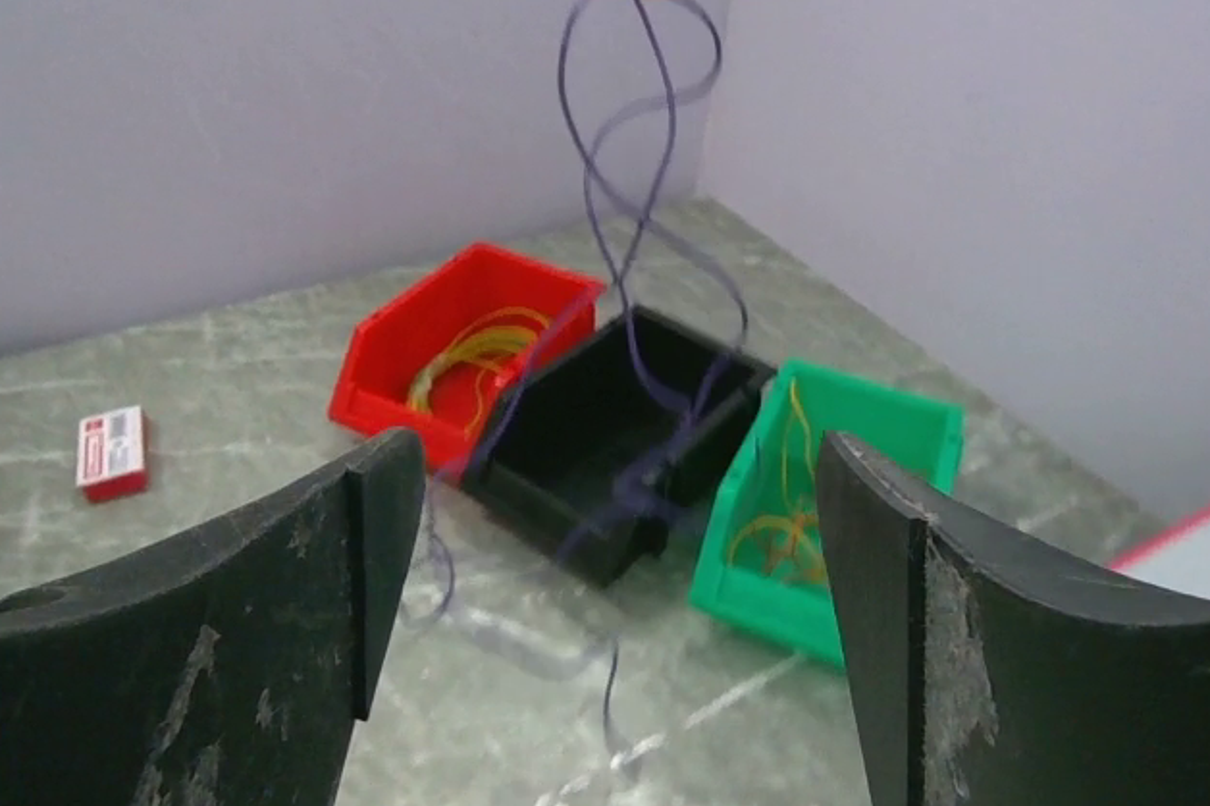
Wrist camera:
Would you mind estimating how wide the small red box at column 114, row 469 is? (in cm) Approx. 4.5 centimeters
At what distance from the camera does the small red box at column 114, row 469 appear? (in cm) Approx. 52.9 centimeters
